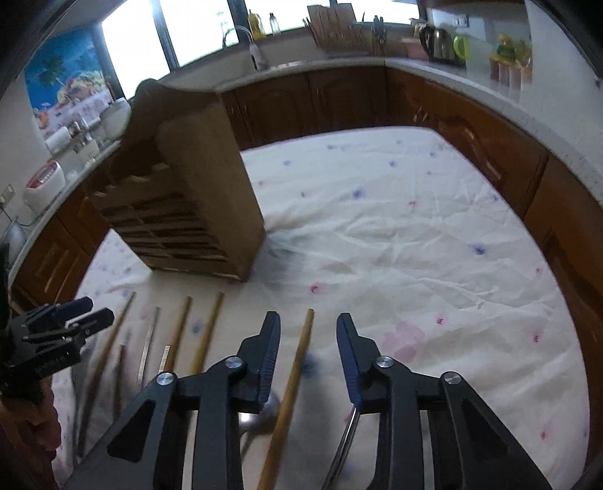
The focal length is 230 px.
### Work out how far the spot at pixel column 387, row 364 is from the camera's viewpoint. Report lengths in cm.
7.7

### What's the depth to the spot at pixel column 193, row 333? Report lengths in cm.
16.9

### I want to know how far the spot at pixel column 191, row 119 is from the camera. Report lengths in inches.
4.3

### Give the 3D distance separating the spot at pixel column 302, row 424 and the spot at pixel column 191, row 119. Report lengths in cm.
19.7

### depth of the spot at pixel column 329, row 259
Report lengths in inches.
7.5

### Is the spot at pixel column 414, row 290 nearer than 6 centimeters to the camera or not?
No.

